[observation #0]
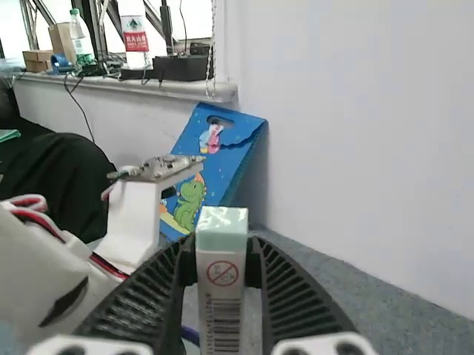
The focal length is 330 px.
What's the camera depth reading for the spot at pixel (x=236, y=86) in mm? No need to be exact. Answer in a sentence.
The distance between the lens and the spot at pixel (x=236, y=86) is 627mm.
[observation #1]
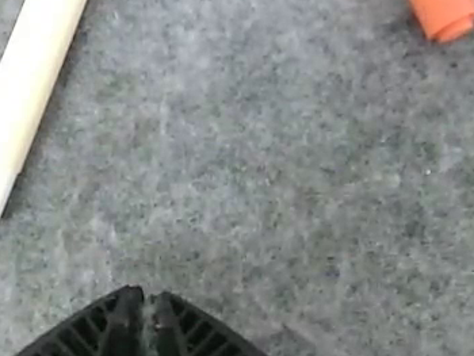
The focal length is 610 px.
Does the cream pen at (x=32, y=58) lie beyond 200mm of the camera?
no
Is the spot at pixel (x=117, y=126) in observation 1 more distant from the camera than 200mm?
no
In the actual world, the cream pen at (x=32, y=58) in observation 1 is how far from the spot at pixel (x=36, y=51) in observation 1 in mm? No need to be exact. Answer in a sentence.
The actual distance between the cream pen at (x=32, y=58) in observation 1 and the spot at pixel (x=36, y=51) in observation 1 is close to 2mm.
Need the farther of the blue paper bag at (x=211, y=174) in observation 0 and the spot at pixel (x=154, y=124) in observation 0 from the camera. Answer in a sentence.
Comparing the spot at pixel (x=154, y=124) in observation 0 and the blue paper bag at (x=211, y=174) in observation 0, the more distant object is the spot at pixel (x=154, y=124) in observation 0.
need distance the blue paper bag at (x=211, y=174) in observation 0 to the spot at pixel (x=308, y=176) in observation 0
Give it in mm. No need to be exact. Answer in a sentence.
Going straight from the blue paper bag at (x=211, y=174) in observation 0 to the spot at pixel (x=308, y=176) in observation 0 covers 173mm.
